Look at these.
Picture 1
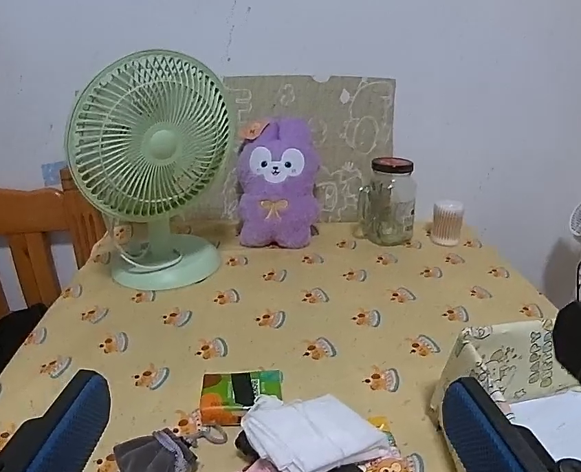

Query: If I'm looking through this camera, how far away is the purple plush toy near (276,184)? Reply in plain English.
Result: It's about 68.9 cm away.
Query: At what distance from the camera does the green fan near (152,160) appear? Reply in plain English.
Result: Depth: 47.5 cm.
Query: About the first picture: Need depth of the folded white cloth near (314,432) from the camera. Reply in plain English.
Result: Approximately 26.7 cm.
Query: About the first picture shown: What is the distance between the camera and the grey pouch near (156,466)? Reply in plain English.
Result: The depth is 26.4 cm.
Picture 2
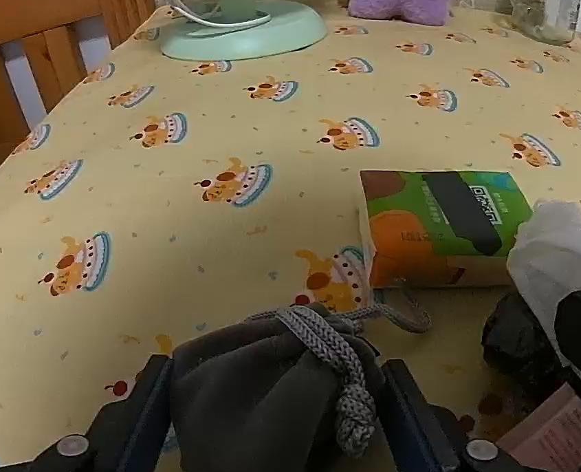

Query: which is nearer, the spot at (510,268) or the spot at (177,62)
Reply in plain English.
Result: Should be the spot at (510,268).
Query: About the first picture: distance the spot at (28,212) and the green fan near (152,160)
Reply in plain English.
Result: Approximately 45.2 cm.
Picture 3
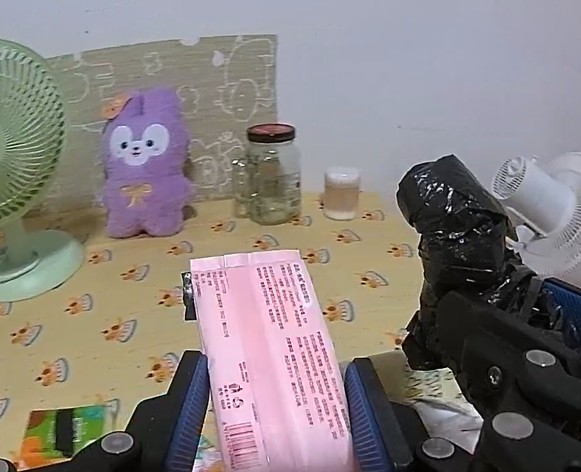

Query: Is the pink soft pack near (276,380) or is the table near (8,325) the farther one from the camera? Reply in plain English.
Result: The table.
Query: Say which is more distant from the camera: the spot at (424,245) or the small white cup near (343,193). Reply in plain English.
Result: Farther: the small white cup near (343,193)
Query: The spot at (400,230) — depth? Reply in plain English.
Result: The camera is 62.9 cm from the spot at (400,230).
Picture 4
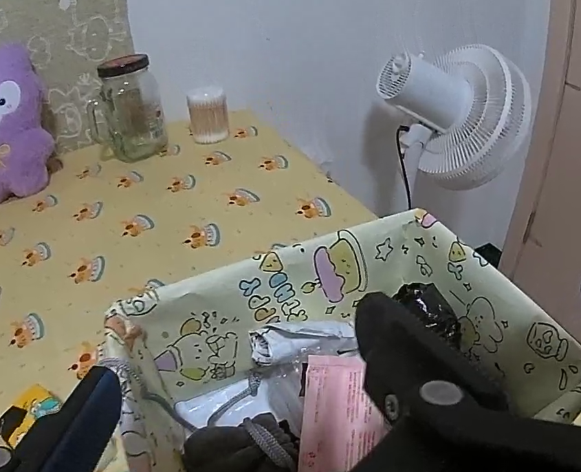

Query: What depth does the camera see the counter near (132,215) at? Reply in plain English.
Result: 45.1 cm, roughly.
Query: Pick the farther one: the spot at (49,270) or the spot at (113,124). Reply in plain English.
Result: The spot at (113,124).
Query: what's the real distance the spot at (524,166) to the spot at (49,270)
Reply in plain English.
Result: My estimate is 129.6 cm.
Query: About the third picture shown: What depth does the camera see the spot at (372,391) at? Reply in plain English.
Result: Depth: 10.1 cm.
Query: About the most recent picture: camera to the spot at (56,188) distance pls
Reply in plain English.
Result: 52.0 cm.
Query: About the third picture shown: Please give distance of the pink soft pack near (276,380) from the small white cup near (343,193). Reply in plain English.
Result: Estimated: 54.8 cm.
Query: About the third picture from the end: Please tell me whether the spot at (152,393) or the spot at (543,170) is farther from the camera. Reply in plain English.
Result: The spot at (543,170) is the more distant one.
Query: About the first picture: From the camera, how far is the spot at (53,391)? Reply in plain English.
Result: Its depth is about 37.0 cm.
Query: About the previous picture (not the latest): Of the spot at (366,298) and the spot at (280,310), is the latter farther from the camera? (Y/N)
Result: N
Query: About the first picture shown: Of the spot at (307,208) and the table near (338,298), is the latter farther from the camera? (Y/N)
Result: N
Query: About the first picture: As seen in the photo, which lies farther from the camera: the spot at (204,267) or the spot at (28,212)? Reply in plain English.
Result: I'd go with the spot at (28,212).
